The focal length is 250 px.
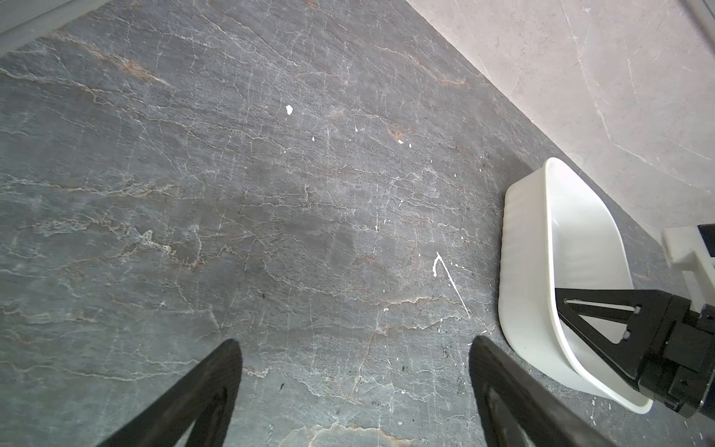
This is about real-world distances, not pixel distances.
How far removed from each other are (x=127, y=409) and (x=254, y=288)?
0.080 m

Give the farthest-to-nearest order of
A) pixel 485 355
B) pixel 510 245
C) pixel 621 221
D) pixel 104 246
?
pixel 621 221, pixel 510 245, pixel 104 246, pixel 485 355

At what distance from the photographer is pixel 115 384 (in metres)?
0.130

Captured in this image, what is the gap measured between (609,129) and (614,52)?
138 millimetres

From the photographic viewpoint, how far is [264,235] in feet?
0.622

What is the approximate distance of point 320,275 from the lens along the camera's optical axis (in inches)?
7.83

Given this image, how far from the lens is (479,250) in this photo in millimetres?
295

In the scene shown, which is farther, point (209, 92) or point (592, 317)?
point (592, 317)

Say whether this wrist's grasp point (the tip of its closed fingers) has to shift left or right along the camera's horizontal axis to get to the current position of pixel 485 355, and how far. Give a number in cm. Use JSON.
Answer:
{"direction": "right", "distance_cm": 4.4}

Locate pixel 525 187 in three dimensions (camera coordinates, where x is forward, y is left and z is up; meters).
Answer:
(0.321, -0.217, 0.037)

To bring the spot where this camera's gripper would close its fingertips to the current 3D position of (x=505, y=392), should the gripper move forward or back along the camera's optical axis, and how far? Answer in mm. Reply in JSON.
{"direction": "back", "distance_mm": 21}

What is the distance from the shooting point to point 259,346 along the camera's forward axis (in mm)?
165

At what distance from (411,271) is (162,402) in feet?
0.665

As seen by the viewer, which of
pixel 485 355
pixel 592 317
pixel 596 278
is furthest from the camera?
pixel 596 278

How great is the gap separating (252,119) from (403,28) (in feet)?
1.011

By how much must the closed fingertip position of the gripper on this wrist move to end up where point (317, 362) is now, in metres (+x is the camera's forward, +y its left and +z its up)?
(0.082, 0.028, -0.045)

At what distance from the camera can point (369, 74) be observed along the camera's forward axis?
0.312 m

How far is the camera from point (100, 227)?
149 millimetres

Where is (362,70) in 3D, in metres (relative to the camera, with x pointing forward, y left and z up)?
(0.308, -0.008, 0.170)

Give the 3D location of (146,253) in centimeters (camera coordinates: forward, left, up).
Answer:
(15.4, 12.9, -2.1)

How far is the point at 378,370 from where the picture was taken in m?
0.194

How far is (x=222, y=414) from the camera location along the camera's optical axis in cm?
8.4

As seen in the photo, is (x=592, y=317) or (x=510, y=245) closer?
(x=592, y=317)

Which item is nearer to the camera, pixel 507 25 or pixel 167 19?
pixel 167 19

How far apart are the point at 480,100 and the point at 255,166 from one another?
1.304 ft

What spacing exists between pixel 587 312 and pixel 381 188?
9.06 inches

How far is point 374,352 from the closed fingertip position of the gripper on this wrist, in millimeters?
114
